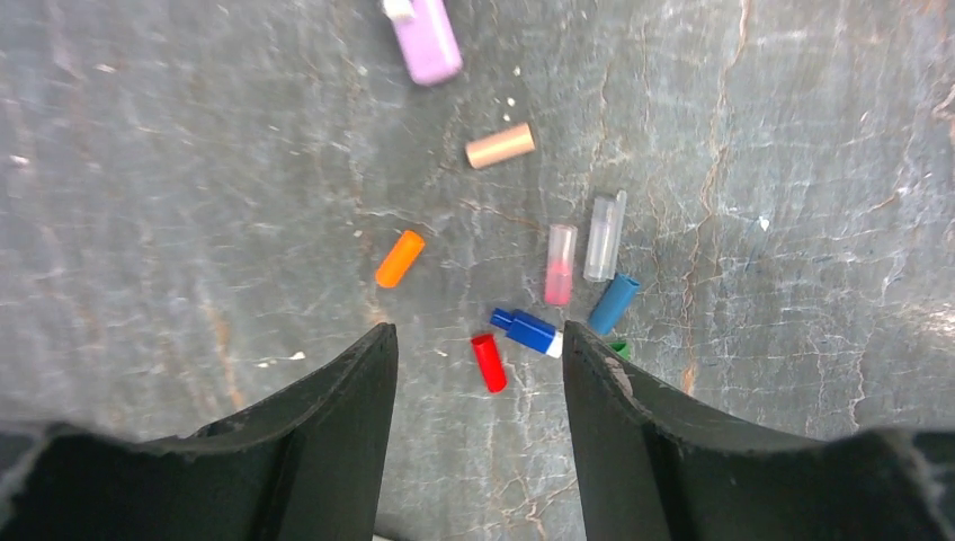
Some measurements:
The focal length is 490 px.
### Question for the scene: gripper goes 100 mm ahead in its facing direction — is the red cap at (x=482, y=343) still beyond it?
no

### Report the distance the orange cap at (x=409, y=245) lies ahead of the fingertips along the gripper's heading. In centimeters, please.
8.7 cm

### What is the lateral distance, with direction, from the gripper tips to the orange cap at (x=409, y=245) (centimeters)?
left: 3.6 cm

